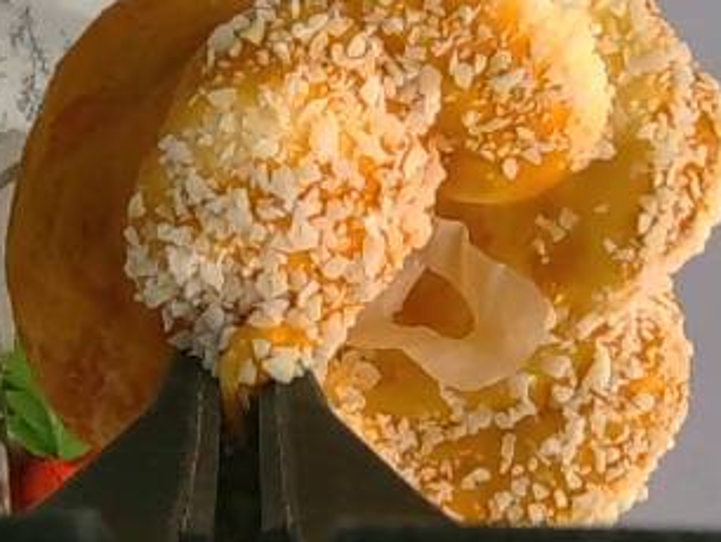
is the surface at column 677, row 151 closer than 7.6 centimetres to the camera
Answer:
No.
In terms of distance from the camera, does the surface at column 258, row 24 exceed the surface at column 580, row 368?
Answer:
No.
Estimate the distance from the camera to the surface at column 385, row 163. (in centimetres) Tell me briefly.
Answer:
Approximately 12.1 centimetres.
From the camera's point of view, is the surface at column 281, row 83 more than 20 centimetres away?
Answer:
No.
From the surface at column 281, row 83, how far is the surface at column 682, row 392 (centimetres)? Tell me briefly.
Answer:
Around 8.6 centimetres, point to point.
